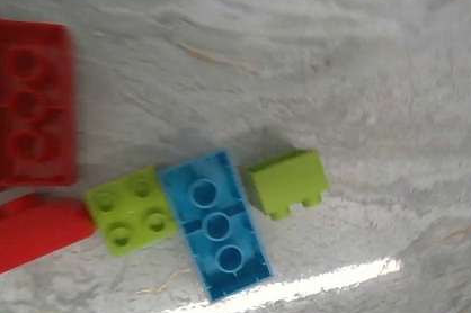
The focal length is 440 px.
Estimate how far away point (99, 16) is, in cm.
19.6
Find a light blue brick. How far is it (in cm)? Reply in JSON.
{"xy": [215, 226], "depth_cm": 19.9}
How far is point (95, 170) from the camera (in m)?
0.20
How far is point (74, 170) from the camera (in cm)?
18.8
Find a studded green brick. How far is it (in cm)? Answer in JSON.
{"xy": [131, 212], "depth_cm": 19.0}
